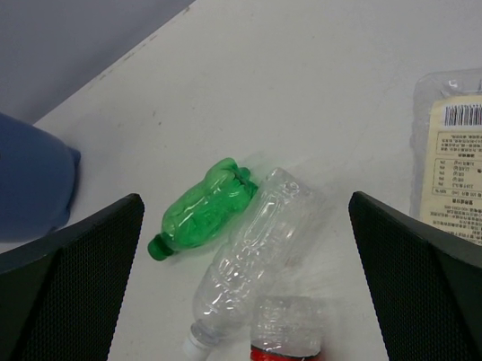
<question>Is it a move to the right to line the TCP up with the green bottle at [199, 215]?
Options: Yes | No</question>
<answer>No</answer>
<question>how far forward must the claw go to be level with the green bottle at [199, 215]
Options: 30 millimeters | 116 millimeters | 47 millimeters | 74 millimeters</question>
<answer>116 millimeters</answer>
